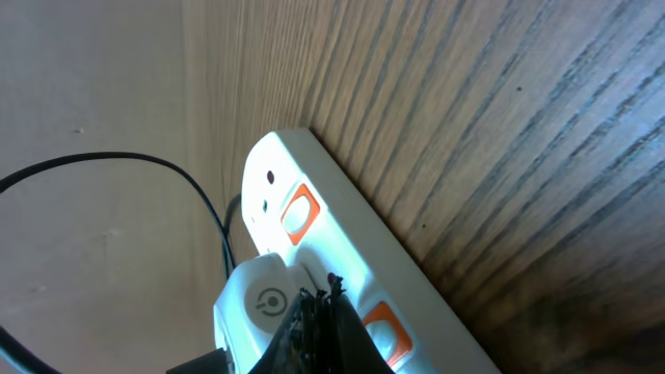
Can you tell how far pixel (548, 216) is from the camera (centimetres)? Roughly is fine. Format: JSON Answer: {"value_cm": 8}
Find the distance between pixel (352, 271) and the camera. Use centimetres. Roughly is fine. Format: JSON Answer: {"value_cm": 12}
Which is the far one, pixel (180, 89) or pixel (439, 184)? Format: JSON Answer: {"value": "pixel (180, 89)"}
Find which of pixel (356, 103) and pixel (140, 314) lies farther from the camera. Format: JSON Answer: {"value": "pixel (140, 314)"}
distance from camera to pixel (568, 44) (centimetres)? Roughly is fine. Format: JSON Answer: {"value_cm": 7}
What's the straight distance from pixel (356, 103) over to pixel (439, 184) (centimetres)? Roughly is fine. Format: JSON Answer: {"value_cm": 5}
